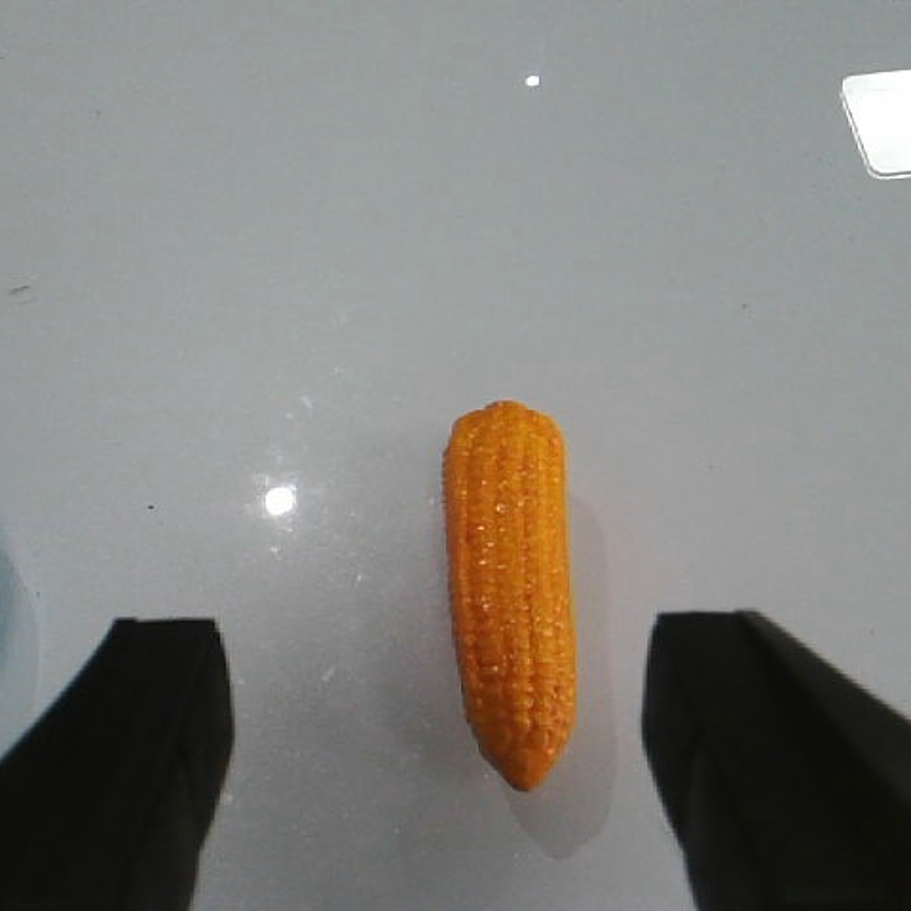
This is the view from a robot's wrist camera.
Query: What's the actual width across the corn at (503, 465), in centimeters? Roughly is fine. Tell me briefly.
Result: From the image, the width of the corn at (503, 465) is estimated at 4cm.
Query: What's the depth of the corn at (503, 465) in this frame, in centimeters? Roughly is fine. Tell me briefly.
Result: Measured from the camera, the corn at (503, 465) is 33cm away.
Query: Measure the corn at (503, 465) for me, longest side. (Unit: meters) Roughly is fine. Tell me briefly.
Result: In real life, the corn at (503, 465) is about 0.14m long.
